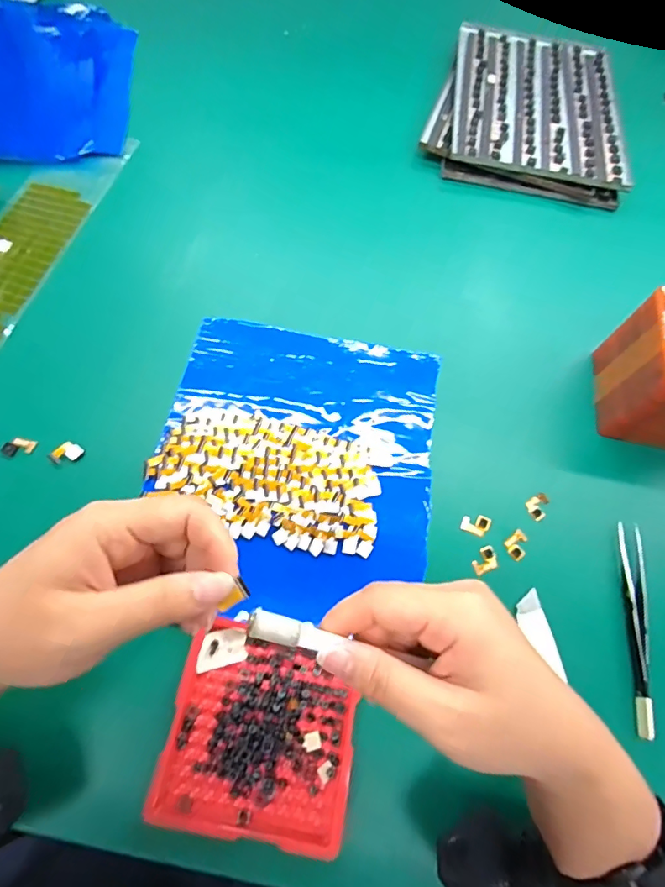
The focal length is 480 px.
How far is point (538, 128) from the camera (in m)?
0.51
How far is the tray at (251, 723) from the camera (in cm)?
26.4
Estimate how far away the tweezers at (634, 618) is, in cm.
30.4
